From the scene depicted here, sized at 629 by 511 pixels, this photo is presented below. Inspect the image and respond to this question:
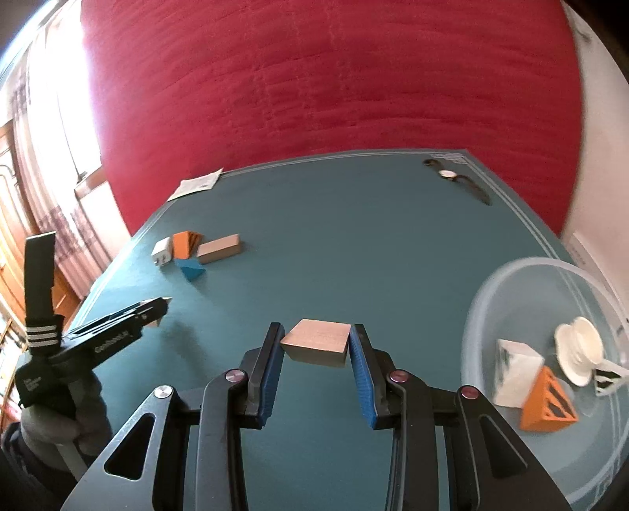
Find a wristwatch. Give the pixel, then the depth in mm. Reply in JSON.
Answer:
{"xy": [458, 179], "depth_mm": 356}

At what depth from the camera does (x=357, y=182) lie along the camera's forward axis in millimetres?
392

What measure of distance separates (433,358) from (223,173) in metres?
0.629

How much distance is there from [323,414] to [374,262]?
158mm

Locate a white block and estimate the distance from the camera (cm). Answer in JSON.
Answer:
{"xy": [513, 374], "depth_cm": 11.7}

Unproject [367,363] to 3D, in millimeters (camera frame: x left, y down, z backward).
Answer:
(-20, 36, -87)

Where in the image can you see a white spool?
(580, 350)

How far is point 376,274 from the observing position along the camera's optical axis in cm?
23.7

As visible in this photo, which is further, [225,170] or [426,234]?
[225,170]

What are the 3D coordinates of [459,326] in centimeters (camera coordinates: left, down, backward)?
(-12.0, 4.9, -17.5)

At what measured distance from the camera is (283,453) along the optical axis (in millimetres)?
129

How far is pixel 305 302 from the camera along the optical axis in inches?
8.92

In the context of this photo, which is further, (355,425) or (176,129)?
(176,129)

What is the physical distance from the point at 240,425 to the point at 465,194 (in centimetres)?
40.0

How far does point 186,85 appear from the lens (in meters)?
0.439

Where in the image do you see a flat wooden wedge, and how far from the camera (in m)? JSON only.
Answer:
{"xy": [317, 340], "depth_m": 0.115}

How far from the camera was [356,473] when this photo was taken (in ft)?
0.366

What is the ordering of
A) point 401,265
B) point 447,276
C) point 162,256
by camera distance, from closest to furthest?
point 447,276
point 401,265
point 162,256

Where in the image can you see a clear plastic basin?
(491, 299)

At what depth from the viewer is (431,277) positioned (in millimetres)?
220

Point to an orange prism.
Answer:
(545, 405)

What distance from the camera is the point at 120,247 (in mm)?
1406

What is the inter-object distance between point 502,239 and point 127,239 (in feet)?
6.372
